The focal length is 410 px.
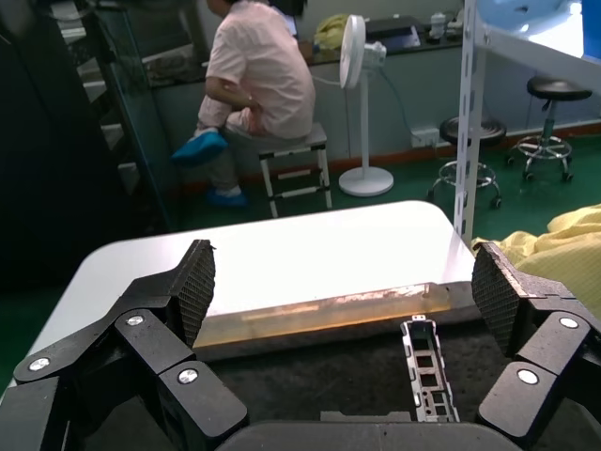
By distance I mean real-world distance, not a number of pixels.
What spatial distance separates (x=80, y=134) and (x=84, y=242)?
50.1cm

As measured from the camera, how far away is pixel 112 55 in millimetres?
1525

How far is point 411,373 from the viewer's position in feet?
1.21

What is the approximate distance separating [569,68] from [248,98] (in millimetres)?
1701

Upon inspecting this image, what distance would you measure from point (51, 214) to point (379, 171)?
171.4 cm

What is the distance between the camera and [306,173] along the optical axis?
2.35m

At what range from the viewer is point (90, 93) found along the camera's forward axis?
5.472 ft

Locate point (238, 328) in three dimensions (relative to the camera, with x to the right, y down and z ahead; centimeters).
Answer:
(-6.8, 11.4, 45.5)

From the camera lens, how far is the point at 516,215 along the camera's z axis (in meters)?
2.07

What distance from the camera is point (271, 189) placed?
2.34 meters

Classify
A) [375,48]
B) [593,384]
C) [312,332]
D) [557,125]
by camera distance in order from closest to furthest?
[593,384], [312,332], [375,48], [557,125]

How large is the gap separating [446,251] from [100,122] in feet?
5.07

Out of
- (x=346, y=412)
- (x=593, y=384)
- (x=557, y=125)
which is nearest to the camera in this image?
(x=593, y=384)

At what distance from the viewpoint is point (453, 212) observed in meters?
2.10

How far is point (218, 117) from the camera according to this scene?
78.35 inches

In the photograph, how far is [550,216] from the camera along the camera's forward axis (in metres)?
2.03

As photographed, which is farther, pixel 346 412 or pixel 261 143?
pixel 261 143

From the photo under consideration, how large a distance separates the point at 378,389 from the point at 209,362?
173mm

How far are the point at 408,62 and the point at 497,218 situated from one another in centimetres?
99.8

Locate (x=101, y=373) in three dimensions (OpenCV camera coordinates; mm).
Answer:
(-44, 33, 93)

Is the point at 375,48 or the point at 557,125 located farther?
the point at 557,125

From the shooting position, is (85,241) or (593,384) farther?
(85,241)

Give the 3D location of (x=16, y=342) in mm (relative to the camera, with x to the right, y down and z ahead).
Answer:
(-1159, 478, 1716)
